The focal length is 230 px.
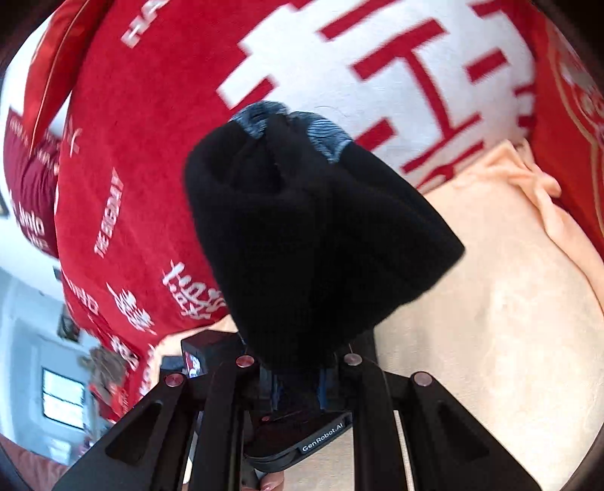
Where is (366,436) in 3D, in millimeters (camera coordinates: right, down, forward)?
(18, 47, 46)

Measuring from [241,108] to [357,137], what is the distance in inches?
4.96

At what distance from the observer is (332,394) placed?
0.231ft

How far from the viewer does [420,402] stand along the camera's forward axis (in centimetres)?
5.4

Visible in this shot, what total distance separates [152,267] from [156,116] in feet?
1.05

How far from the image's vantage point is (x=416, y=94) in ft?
0.52

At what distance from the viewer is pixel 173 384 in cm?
6.3

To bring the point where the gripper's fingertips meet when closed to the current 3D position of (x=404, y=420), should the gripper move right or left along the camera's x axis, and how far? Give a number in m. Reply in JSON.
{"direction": "right", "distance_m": 0.037}

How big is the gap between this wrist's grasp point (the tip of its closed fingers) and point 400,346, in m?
0.15

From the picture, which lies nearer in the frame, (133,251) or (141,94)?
(141,94)

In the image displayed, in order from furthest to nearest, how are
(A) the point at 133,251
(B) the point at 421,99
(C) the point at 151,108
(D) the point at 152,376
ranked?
1. (D) the point at 152,376
2. (A) the point at 133,251
3. (C) the point at 151,108
4. (B) the point at 421,99

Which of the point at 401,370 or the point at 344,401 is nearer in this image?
the point at 344,401

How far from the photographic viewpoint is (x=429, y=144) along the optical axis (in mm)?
190

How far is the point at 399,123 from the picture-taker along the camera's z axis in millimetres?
182

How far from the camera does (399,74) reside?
0.15 m

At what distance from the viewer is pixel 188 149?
0.831ft

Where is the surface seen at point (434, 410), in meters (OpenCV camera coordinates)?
(0.041, 0.046, 0.049)

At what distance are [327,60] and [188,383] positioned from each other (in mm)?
252

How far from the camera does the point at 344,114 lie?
0.623 ft

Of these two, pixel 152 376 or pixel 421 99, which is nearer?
pixel 421 99

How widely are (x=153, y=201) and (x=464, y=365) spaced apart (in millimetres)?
461

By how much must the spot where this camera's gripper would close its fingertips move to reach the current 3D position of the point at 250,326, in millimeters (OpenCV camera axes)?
(-15, -16, -62)

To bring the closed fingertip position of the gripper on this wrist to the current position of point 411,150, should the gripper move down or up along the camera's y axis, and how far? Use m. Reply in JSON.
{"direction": "up", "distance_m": 0.143}

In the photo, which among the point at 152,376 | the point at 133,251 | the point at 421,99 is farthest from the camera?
the point at 152,376

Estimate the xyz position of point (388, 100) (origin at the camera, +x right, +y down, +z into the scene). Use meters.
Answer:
(0.084, -0.145, 0.169)

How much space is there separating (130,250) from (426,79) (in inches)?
22.91
